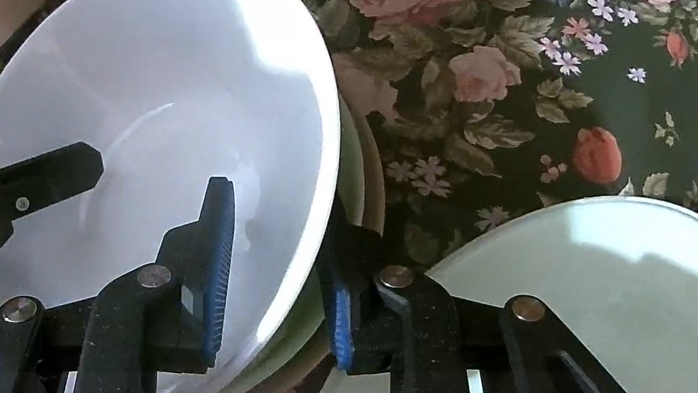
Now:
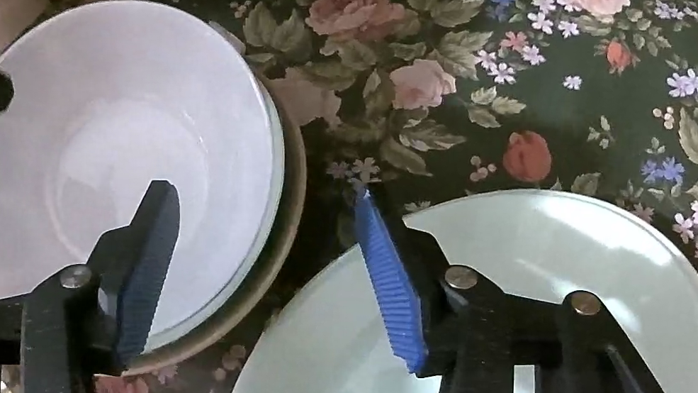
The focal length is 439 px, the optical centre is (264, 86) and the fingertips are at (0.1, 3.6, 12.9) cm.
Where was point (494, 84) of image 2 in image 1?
[560, 74]
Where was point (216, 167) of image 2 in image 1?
[272, 164]
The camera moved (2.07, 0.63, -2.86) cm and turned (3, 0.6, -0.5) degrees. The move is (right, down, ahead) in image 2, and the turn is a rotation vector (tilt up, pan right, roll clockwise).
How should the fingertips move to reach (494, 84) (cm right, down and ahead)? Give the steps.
Match in image 1: (560, 74)
Lens distortion: too large to triangulate
Estimated depth ≈ 20.6 cm
Right of the camera ≈ 12.0 cm
Down from the camera ≈ -0.2 cm
Offset = (right, down, depth) - fingertips = (12.0, -0.2, 20.6) - (0.1, 3.6, 12.9) = (11.9, -3.8, 7.7) cm
Is that point where the fingertips would close? no
